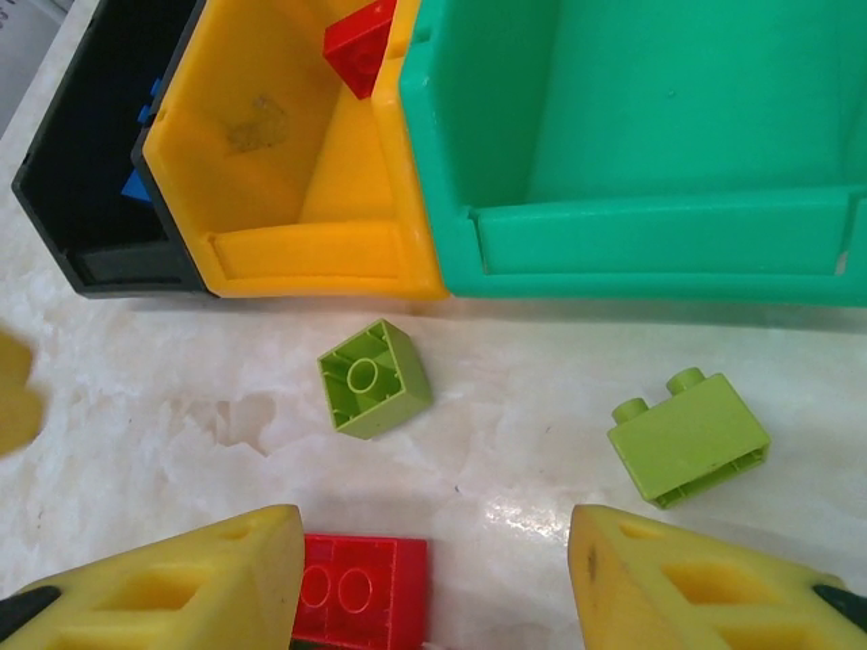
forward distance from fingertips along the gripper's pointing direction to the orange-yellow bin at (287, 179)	19.9 cm.
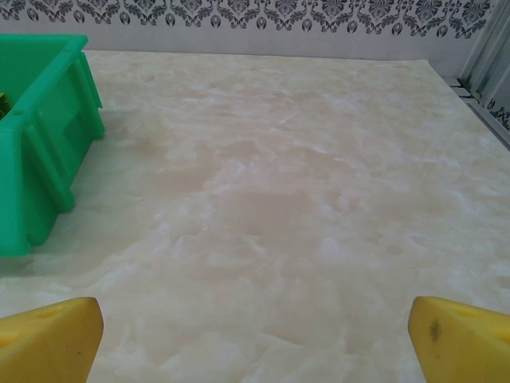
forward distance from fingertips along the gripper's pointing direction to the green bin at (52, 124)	13.1 cm.
